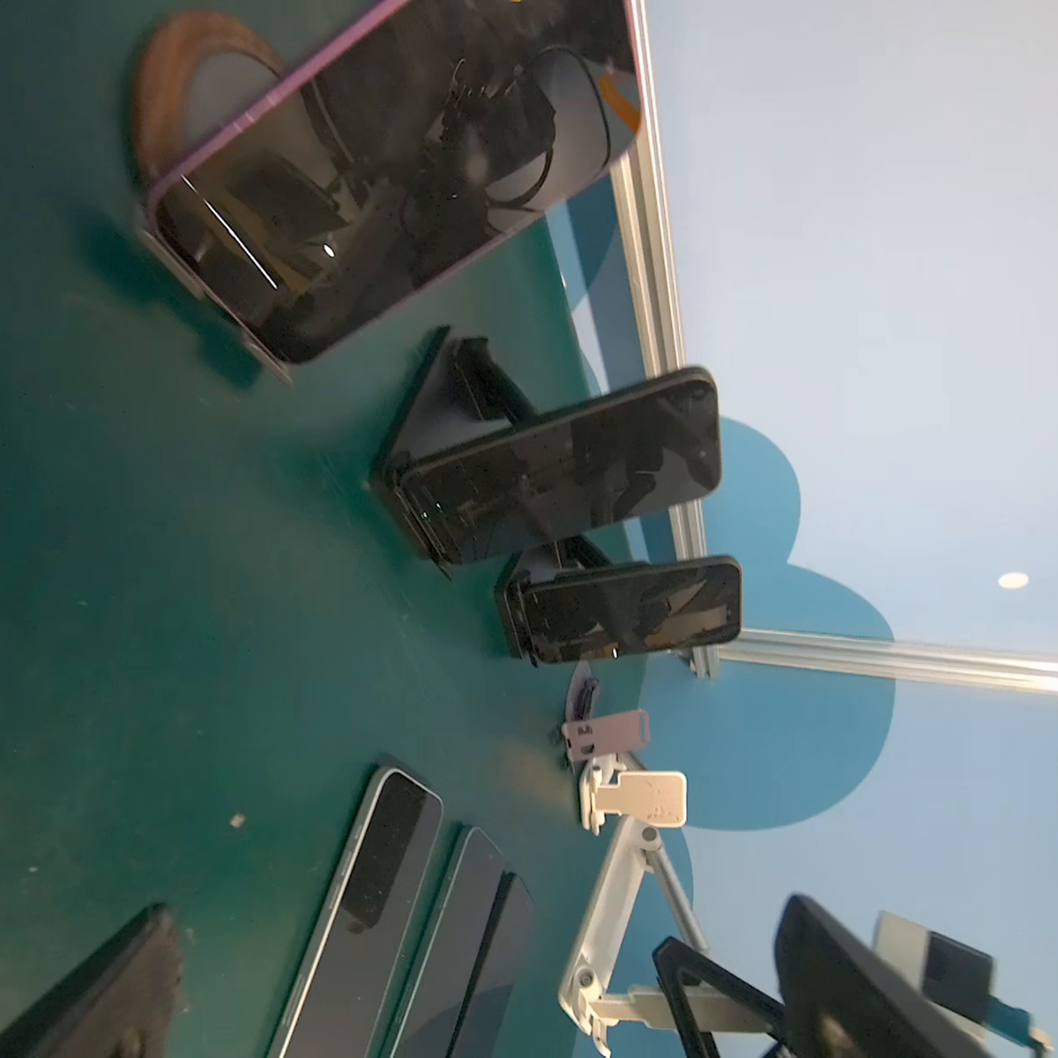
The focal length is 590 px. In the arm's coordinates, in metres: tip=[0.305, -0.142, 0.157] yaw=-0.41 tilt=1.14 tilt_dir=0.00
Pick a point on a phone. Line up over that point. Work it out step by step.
Phone: pixel (458, 112)
Going straight down, the gripper lands at: (9, 742)
Gap right in the image: about 0.067 m
Gap up in the image: about 0.157 m
Image right, in the arm's axes = (cos(yaw), sin(yaw)) = (cos(-0.41), sin(-0.41)) = (0.917, -0.399)
Image up, in the arm's axes = (-sin(yaw), cos(yaw)) = (0.399, 0.917)
Move = gap right * image right + gap up * image up = 0.067 * (0.917, -0.399) + 0.157 * (0.399, 0.917) = (0.124, 0.117) m
New position = tip + move = (0.305, -0.142) + (0.124, 0.117) = (0.429, -0.025) m
Length of the move = sqrt(0.124^2 + 0.117^2) = 0.170 m
Already lined up (within 0.02 m)? 0.170 >= 0.02, so no
